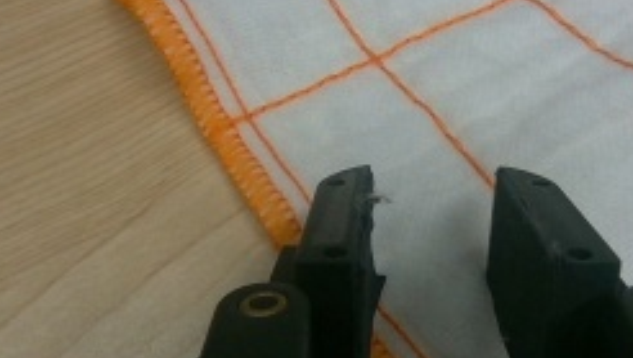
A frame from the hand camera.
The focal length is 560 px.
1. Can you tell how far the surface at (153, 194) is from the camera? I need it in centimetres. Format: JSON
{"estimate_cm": 12.7}
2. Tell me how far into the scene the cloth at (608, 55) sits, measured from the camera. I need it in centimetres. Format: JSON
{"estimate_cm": 13.2}
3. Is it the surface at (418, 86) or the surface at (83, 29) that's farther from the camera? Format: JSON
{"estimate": "surface at (83, 29)"}
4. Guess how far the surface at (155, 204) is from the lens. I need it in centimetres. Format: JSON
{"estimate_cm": 12.5}
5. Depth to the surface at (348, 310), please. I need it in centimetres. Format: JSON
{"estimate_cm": 7.3}
